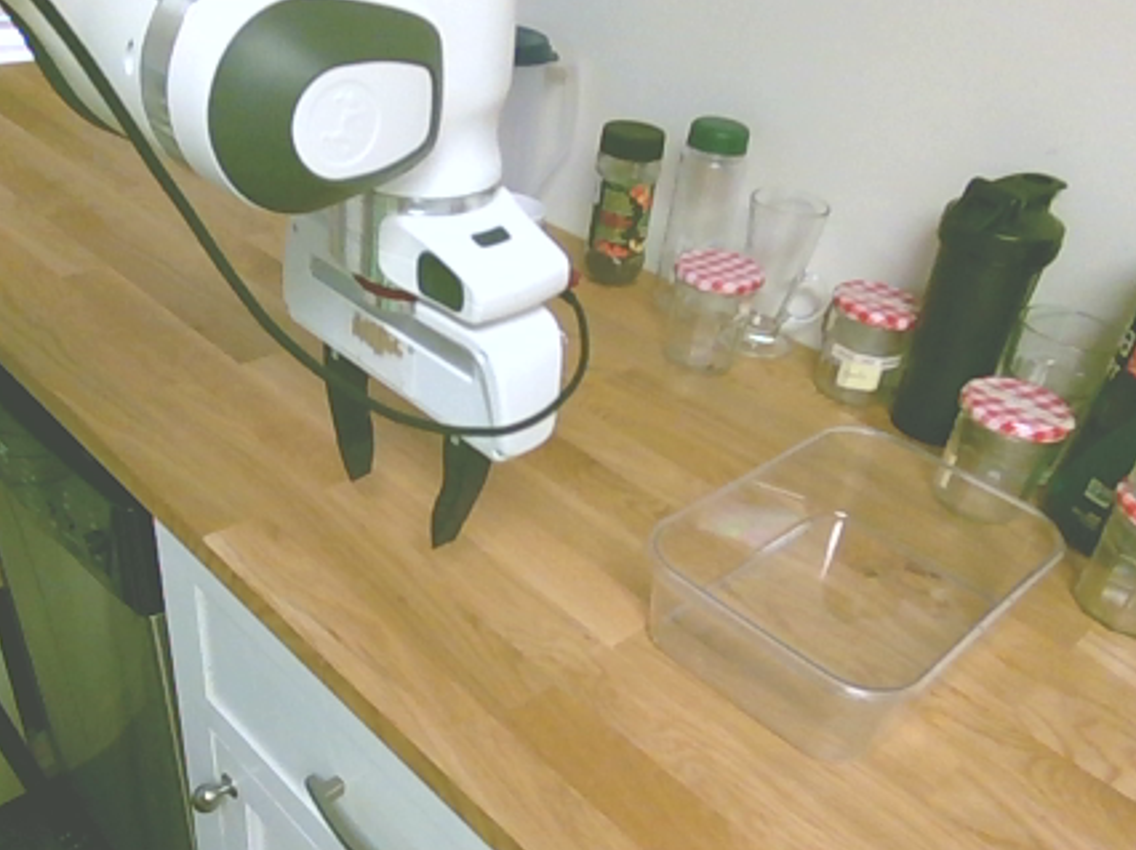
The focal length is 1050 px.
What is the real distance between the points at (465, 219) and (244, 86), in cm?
14.3
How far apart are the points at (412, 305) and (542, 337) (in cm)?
7.6
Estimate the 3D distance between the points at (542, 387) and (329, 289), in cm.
15.1
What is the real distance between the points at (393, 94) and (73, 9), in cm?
14.0
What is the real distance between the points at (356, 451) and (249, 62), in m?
0.306
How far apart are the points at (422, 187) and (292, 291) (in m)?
0.163
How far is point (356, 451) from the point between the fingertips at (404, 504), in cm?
4.6
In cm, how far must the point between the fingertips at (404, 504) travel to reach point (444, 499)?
6.1
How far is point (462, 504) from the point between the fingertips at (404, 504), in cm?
6.3
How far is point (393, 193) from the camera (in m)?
0.492
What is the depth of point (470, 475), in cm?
59.7
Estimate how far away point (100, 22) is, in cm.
42.5
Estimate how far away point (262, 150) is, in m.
0.401
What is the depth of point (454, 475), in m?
0.592
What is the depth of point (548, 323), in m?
0.520
